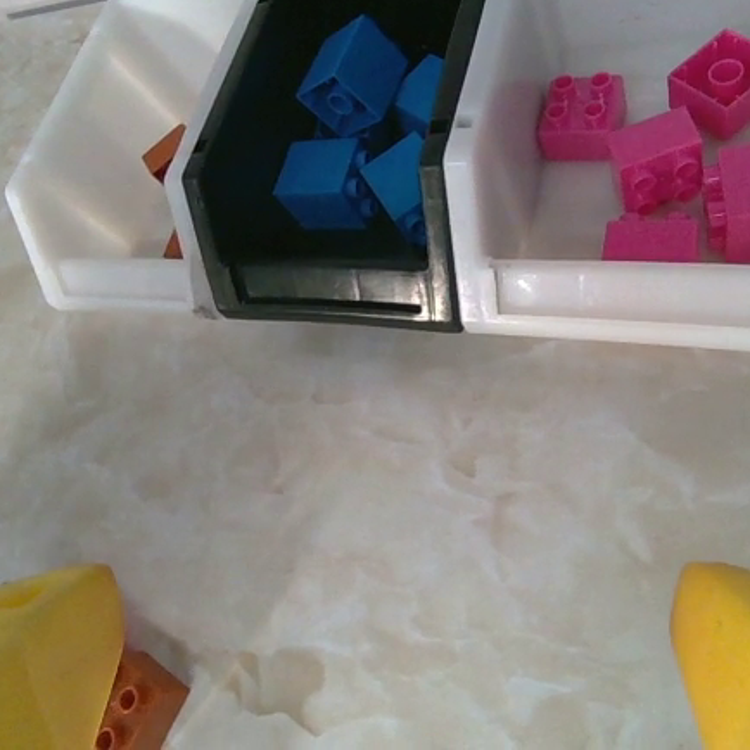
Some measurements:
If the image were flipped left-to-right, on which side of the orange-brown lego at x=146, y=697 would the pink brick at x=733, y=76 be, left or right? Left
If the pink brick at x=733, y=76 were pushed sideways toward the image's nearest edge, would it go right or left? Right
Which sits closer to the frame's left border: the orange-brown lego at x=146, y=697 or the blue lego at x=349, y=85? The orange-brown lego
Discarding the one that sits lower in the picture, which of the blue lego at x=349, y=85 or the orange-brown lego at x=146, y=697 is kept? The blue lego
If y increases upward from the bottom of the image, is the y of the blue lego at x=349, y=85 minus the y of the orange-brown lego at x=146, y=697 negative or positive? Positive
